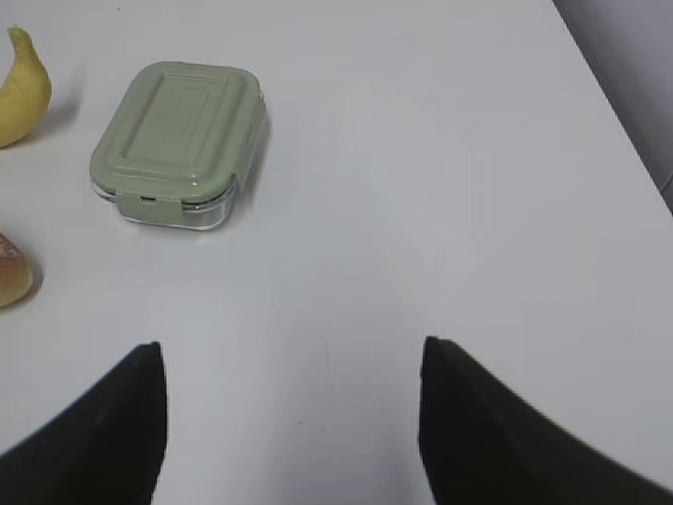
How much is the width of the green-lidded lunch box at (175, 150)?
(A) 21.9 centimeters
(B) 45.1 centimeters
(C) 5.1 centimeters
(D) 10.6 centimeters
D
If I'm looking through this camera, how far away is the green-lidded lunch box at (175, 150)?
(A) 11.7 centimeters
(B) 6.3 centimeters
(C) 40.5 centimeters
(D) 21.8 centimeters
C
